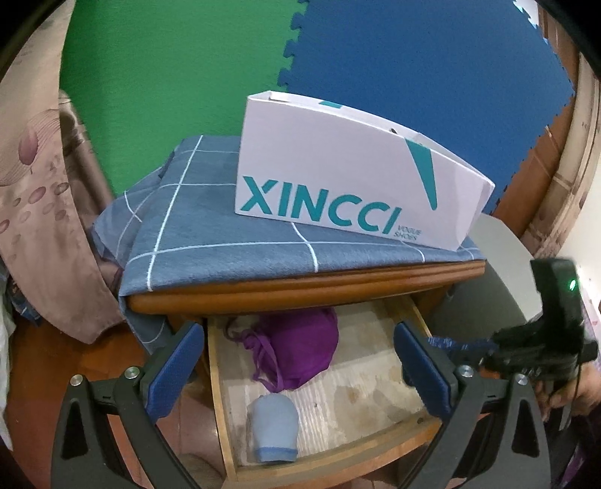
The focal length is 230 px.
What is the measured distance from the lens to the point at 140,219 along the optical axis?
37.8cm

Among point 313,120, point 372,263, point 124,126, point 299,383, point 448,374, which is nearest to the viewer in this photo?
point 448,374

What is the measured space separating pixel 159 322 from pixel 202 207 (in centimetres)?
13.0

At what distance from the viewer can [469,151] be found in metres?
0.560

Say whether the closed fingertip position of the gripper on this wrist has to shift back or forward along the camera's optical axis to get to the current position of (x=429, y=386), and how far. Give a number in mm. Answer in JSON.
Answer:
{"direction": "back", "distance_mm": 61}

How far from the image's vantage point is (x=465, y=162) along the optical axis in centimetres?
24.4

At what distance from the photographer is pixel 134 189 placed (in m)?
0.425

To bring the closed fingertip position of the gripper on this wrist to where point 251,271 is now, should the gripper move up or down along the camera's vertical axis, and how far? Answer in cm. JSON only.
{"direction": "up", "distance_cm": 2.3}

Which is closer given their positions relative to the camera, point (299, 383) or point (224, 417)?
point (224, 417)

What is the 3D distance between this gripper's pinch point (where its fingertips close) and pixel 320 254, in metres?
0.068

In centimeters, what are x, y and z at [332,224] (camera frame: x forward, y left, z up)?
(23.8, -3.4, 3.2)

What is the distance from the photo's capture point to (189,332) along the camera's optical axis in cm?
9.6

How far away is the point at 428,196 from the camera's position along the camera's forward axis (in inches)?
8.32

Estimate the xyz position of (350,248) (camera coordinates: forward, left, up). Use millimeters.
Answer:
(202, -46, 6)

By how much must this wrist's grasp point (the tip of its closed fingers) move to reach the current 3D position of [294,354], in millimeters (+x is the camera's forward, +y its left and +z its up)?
(175, 7, -104)

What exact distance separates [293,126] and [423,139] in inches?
12.42

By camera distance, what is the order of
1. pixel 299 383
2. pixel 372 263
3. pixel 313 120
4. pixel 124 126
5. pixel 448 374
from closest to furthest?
pixel 448 374 → pixel 313 120 → pixel 372 263 → pixel 299 383 → pixel 124 126

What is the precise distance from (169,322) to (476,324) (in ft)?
1.813

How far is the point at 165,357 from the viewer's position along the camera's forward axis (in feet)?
0.246

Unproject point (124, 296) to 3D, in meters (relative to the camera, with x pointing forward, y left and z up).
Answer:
(0.140, 0.135, -0.032)

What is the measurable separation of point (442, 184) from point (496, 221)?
701mm

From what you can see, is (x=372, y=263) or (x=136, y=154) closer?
(x=372, y=263)

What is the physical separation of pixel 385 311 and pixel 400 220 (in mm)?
290

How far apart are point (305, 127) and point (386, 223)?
5.19 inches

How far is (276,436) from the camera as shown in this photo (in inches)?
8.64

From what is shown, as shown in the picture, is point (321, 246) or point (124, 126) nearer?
point (321, 246)

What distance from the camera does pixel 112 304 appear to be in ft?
1.411
